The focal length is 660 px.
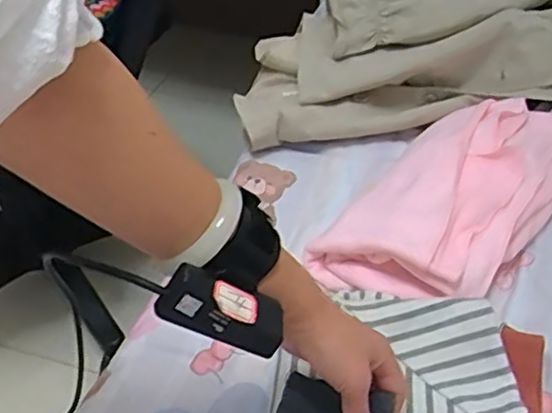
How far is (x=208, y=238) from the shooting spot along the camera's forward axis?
0.41 m

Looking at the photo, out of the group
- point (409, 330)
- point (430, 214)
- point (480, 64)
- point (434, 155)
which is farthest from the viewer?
point (480, 64)

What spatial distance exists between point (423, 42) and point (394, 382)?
54.4 centimetres

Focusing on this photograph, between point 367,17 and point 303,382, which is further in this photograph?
point 367,17

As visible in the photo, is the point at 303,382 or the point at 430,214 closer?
the point at 303,382

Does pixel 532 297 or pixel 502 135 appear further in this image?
pixel 502 135

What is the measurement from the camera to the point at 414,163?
0.74 metres

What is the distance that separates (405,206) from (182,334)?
25.4cm

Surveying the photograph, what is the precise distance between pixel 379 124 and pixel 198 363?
392mm

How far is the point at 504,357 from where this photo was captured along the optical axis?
550mm

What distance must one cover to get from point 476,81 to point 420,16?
0.406 feet

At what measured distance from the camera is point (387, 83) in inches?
34.03

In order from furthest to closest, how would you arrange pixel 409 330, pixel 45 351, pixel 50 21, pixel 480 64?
pixel 45 351
pixel 480 64
pixel 409 330
pixel 50 21

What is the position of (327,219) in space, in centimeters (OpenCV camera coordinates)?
(5.5, 1.4, 69.6)

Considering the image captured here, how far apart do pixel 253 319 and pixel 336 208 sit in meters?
0.35

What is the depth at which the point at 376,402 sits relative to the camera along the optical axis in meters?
0.49

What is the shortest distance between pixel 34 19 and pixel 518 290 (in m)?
0.55

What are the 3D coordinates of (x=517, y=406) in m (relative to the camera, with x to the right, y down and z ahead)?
(0.198, 0.164, 0.522)

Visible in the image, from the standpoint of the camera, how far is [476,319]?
1.854 ft

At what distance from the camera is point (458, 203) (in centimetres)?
65.9

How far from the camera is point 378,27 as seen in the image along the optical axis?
87.8 centimetres

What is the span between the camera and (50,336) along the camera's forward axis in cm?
117.1

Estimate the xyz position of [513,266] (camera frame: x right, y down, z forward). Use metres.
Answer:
(0.248, 0.062, 0.668)
